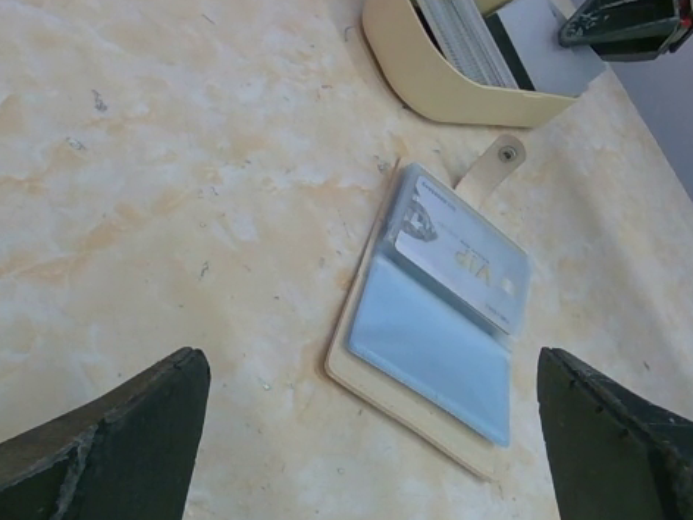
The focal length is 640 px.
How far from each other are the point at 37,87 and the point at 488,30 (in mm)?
299

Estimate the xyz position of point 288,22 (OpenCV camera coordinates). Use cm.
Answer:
(-3.3, -13.6, 37.0)

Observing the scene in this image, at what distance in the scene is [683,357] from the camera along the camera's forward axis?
1.584ft

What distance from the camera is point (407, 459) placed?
0.28m

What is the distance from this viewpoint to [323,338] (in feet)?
0.92

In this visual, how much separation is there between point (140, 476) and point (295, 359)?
0.16m

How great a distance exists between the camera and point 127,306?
232 millimetres

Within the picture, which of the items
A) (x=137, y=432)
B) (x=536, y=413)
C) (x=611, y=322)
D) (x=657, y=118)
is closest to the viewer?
(x=137, y=432)

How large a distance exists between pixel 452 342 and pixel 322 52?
0.19 m

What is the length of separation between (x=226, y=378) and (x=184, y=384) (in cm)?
11.3

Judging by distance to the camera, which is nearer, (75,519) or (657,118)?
(75,519)

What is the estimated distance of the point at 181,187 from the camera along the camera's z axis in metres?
0.27

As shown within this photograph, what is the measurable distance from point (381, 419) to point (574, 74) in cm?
33.2

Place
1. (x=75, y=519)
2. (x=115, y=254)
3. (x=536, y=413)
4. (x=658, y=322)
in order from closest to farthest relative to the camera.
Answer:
(x=75, y=519) < (x=115, y=254) < (x=536, y=413) < (x=658, y=322)

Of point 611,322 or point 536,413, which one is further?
point 611,322

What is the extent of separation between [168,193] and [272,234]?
0.162ft

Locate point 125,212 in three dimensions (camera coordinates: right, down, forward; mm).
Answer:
(-85, -18, 250)

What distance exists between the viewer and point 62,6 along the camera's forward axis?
0.28 meters

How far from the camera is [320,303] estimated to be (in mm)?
288

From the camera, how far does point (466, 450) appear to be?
11.57 inches

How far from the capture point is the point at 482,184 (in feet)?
1.28

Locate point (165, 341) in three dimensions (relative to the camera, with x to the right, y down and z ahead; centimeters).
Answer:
(-6.6, 3.0, 23.5)

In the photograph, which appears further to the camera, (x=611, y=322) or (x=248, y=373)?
(x=611, y=322)
